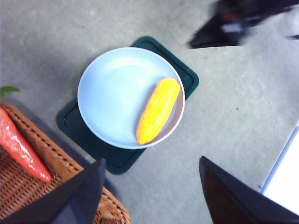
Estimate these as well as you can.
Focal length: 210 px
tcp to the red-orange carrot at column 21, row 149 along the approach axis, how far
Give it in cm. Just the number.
18.2

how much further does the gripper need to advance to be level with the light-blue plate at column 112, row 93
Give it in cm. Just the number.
30.9

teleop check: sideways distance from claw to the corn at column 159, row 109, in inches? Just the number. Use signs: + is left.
-0.4

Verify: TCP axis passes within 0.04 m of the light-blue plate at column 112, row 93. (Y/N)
N

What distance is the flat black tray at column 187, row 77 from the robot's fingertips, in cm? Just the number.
36.6

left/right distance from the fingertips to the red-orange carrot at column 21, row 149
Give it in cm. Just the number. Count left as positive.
20.3

